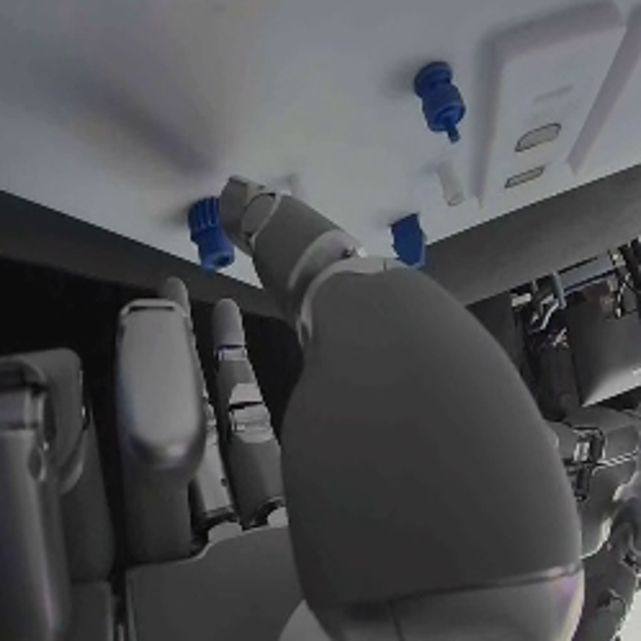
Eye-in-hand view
What distance separates pixel (510, 78) from the camera?
1: 3.7 cm
2: 16.2 cm
3: 9.9 cm
4: 6.0 cm
3
Which is at a greater distance from the camera, pixel (374, 16) or the peg near (212, 238)?
1: the peg near (212, 238)
2: pixel (374, 16)
1
Measure how much further back pixel (6, 222) is relative to pixel (214, 42).
1: 2.5 cm
2: 1.4 cm
1
Pixel (96, 96) — depth?
1: 3.5 cm
2: 7.4 cm
2
Find the distance between the peg near (212, 238) and pixel (374, 16).
1: 8.9 cm
2: 3.4 cm
3: 5.5 cm
1
